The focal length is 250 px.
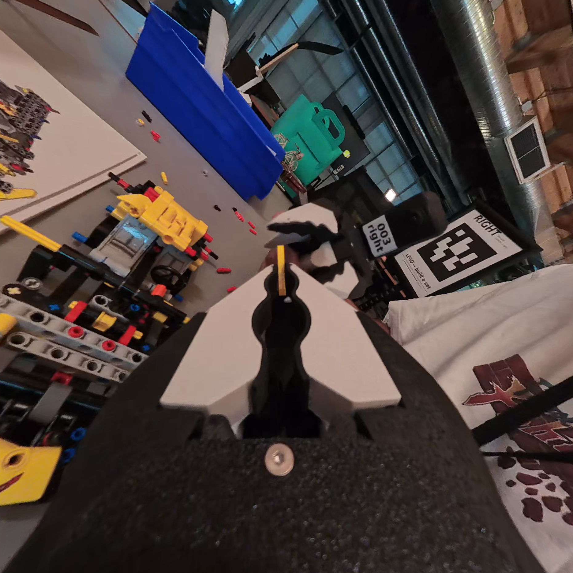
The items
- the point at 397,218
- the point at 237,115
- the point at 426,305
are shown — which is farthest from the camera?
the point at 426,305

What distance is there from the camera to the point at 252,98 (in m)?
2.431

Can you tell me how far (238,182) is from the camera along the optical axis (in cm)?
47.9

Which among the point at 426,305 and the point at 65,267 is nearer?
the point at 65,267

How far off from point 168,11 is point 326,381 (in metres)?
6.068

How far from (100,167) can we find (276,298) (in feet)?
0.771

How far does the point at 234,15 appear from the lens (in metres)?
4.947

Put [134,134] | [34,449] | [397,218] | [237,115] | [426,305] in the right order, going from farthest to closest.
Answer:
[426,305] > [237,115] > [134,134] > [397,218] > [34,449]

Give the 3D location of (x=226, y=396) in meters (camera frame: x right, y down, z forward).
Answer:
(-0.016, 0.029, 0.065)

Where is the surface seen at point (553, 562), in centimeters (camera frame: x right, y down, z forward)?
(18.6, 19.2, 17.1)

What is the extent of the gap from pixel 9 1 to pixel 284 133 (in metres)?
1.097

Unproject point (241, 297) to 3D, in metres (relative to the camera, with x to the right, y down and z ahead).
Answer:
(-0.019, 0.005, 0.103)

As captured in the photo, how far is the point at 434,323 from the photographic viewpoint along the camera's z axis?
411 millimetres

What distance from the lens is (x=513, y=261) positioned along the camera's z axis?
618mm

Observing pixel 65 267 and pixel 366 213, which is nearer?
pixel 65 267

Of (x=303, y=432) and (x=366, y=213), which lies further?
(x=366, y=213)

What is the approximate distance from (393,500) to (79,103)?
0.403 metres

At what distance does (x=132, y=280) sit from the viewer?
147 millimetres

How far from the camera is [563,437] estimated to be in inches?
8.41

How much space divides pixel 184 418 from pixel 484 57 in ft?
13.646

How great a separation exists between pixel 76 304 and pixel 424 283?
32.05 inches

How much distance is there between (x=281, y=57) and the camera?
3.883ft

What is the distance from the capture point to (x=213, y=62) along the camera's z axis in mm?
372
